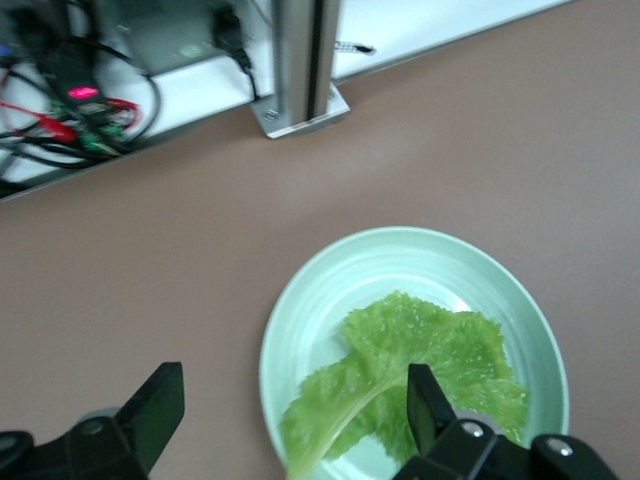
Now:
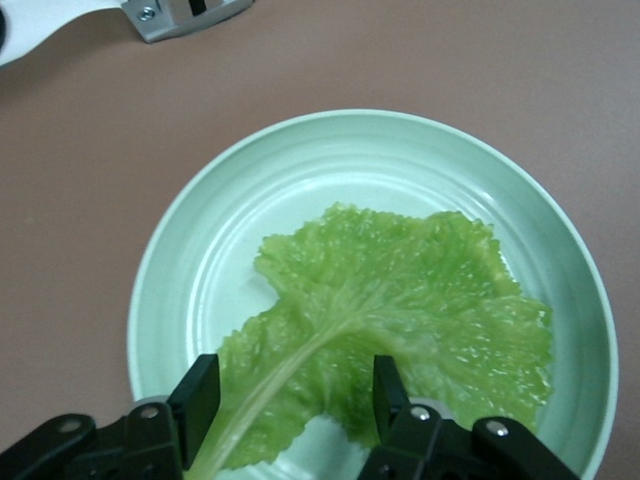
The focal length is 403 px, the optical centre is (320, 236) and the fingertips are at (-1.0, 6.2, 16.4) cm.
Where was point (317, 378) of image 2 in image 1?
[373, 412]
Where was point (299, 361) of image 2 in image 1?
[368, 401]
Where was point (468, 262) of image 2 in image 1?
[480, 347]
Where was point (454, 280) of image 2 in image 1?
[469, 358]
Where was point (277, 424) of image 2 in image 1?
[343, 436]
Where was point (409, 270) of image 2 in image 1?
[441, 349]
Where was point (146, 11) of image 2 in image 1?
[269, 113]
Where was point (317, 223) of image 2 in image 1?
[381, 303]
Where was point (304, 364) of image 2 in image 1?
[369, 403]
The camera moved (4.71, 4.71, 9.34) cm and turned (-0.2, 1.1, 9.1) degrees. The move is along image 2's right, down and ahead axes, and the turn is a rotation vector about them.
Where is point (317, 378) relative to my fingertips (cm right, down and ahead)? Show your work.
Same point in image 1: (373, 412)
Lens distortion: small
With the camera's turn undone = (373, 412) rotated by (0.2, -1.1, -9.1) degrees = (392, 400)
Shift in x = 392 − 317 = 75 px
Pixels from centre = 392 − 320 = 72 px
Depth = (focal length × move right − pixels from centre × move ahead) / shift = (403 × 4.71 − 72 × 9.34) / 75 = (1898.13 − 672.48) / 75 = 1225.65 / 75 = 16.3 cm
Right of the camera = (x − centre x) × depth / focal length = (317 − 320) × 16.3 / 403 = -0.1 cm
Down from the camera = (y − centre y) × depth / focal length = (378 − 236) × 16.3 / 403 = 5.7 cm
From the fingertips = (right, down, depth) − fingertips = (-0.1, 5.7, 16.3) − (-1.0, 6.2, 16.4) = (0.9, -0.5, -0.1) cm
Between the fingers? yes
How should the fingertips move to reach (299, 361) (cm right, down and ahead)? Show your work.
Same point in image 1: (368, 401)
Lens distortion: small
With the camera's turn undone = (368, 401) rotated by (0.2, -1.1, -9.1) degrees = (385, 390)
Shift in x = 385 − 299 = 86 px
Pixels from centre = 385 − 320 = 65 px
Depth = (focal length × move right − pixels from centre × move ahead) / shift = (403 × 4.71 − 65 × 9.34) / 86 = (1898.13 − 607.1) / 86 = 1291.03 / 86 = 15.0 cm
Right of the camera = (x − centre x) × depth / focal length = (299 − 320) × 15.0 / 403 = -0.8 cm
Down from the camera = (y − centre y) × depth / focal length = (361 − 236) × 15.0 / 403 = 4.7 cm
From the fingertips = (right, down, depth) − fingertips = (-0.8, 4.7, 15.0) − (-1.0, 6.2, 16.4) = (0.2, -1.5, -1.4) cm
Between the fingers? maybe
